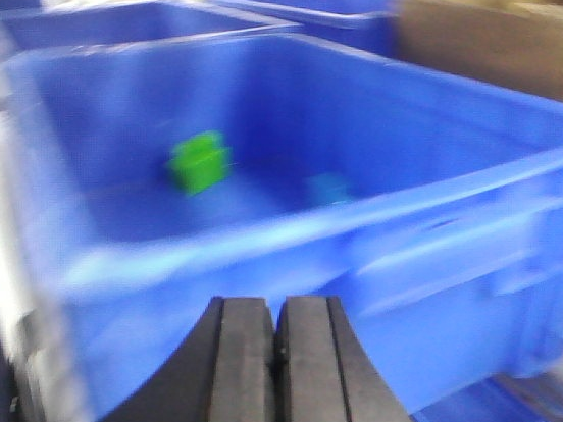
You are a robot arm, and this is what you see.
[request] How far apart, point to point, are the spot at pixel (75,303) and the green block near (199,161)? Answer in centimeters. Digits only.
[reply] 38.8
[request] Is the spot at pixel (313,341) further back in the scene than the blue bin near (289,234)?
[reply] no
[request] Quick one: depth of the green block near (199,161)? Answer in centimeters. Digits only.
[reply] 56.4
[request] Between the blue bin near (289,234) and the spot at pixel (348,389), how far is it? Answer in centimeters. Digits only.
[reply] 13.3
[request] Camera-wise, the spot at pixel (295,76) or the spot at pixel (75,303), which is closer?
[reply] spot at pixel (75,303)
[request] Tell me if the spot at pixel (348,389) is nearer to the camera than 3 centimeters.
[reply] no
